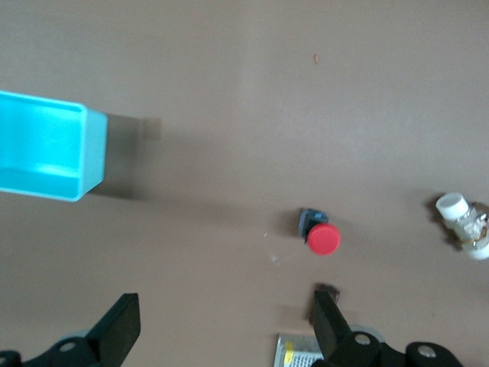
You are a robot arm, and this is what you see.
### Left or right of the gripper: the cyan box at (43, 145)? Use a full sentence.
With the gripper as reference, the cyan box at (43, 145) sits to the left.

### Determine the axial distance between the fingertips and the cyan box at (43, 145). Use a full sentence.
Measured along the approach axis, the fingertips are short of the cyan box at (43, 145) by 9.1 inches.

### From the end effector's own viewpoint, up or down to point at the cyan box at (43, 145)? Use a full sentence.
To point right at the cyan box at (43, 145), the image-frame shift for the gripper is up.

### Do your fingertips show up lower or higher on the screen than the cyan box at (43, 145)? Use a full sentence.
The fingertips are lower in the photo.

